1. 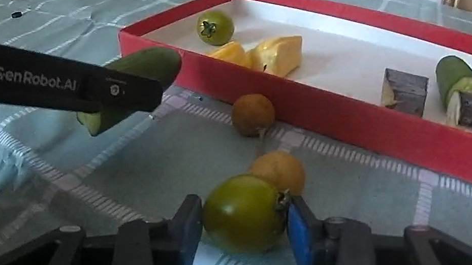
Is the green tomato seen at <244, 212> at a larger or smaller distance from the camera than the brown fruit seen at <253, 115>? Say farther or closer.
Closer
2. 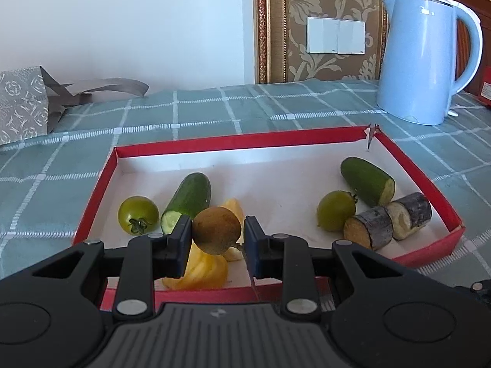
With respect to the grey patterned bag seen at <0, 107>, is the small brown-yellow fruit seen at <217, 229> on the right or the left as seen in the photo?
Right
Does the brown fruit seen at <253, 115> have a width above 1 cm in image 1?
Yep
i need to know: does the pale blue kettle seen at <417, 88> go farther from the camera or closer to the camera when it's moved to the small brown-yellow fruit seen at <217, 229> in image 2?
Closer
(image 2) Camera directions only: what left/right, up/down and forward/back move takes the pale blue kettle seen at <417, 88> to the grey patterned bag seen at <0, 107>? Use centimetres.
71.8 cm to the left / 3.4 cm down / 1.6 cm back
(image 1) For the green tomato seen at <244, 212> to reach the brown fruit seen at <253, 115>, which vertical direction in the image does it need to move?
Up
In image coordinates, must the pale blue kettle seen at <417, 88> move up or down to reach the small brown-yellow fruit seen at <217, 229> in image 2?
Down
